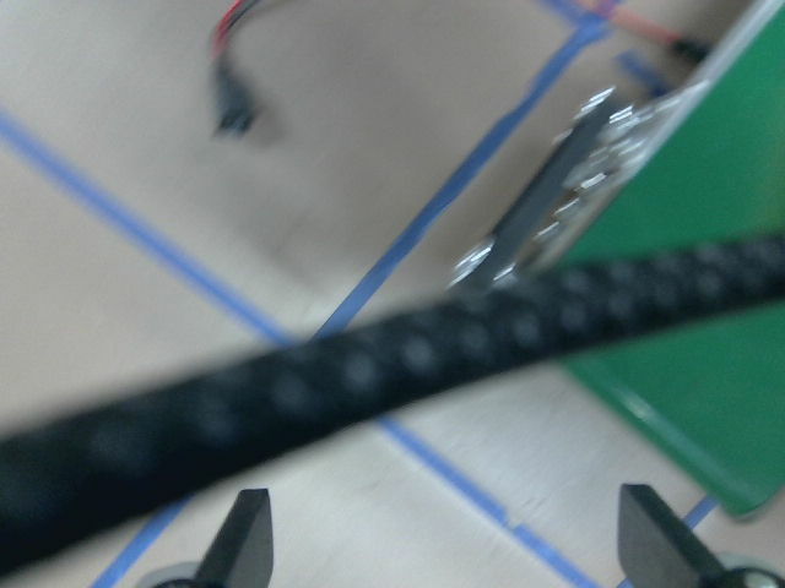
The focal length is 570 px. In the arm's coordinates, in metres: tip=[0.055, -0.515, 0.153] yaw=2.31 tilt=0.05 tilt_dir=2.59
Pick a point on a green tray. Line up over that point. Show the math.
Green tray: pixel (702, 388)
Going straight down, the gripper lands at: (406, 371)
Error right in the picture ≈ 0.129 m
Error up in the picture ≈ 0.005 m, ignoring height (the point only appears below the landing spot because of the viewpoint)
Picture right, in the arm's axes = (cos(yaw), sin(yaw)) = (cos(2.31), sin(2.31)) = (-0.674, 0.739)
Picture up, in the arm's axes = (-sin(yaw), cos(yaw)) = (-0.739, -0.674)
Move = error right × picture right + error up × picture up = 0.129 × (-0.674, 0.739) + 0.005 × (-0.739, -0.674) = (-0.091, 0.092) m
Goal = tip + move = (0.055, -0.515) + (-0.091, 0.092) = (-0.036, -0.423) m
Length of the move = √((-0.091)² + 0.092²) = 0.129 m
Lined up already (within 0.02 m)? 0.129 ≥ 0.02, so no
